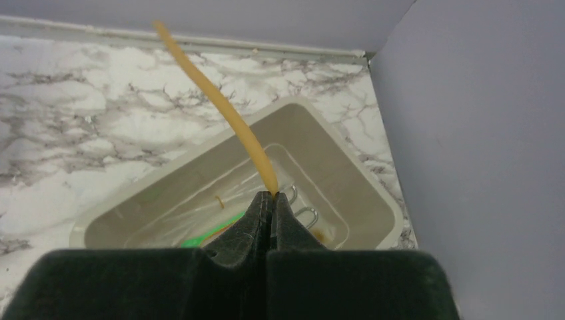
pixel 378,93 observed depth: 65 centimeters
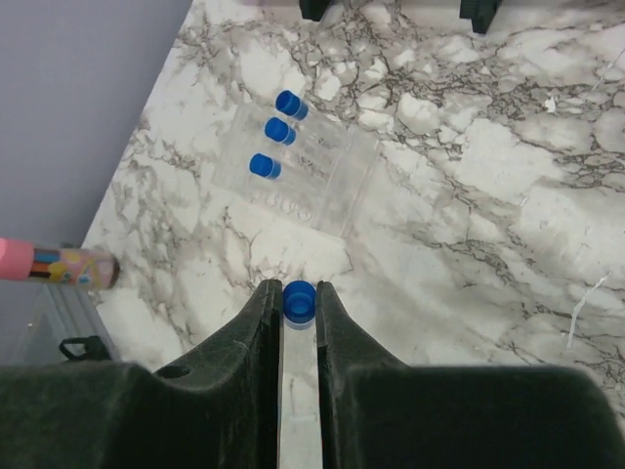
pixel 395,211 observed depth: 29 centimeters
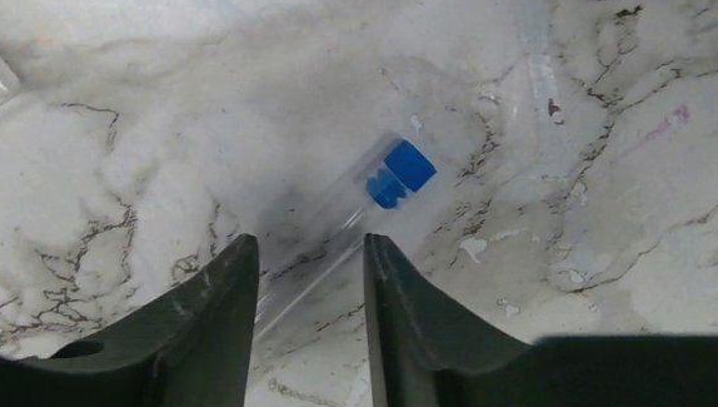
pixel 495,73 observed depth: 15 centimeters
